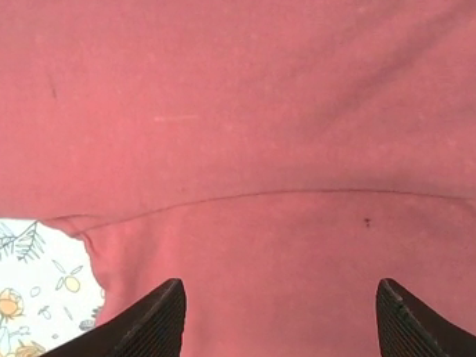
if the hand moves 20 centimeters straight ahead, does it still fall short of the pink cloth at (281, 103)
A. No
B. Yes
A.
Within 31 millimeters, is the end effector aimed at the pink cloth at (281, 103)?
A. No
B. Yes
B.
